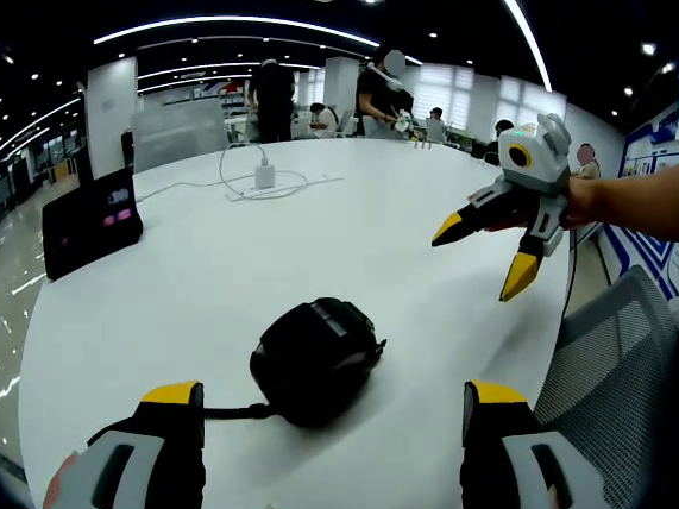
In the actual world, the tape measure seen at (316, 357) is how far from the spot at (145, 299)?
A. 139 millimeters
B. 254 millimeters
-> B.
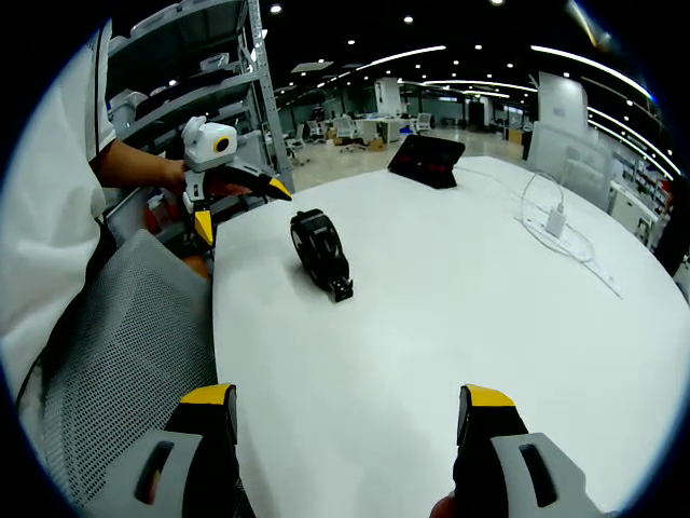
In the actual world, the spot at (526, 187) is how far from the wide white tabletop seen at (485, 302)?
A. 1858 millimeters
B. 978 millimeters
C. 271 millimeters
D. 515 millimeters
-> D.
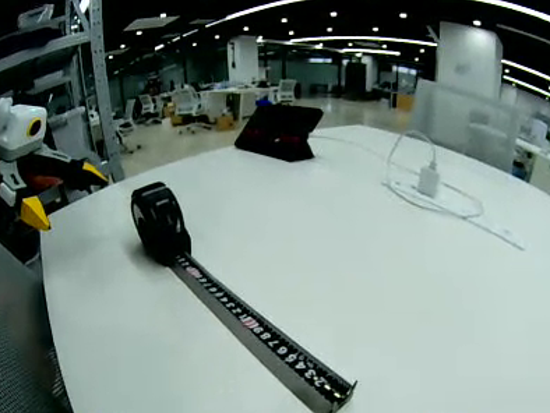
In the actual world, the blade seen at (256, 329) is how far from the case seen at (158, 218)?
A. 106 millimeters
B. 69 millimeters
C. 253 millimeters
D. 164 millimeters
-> D.
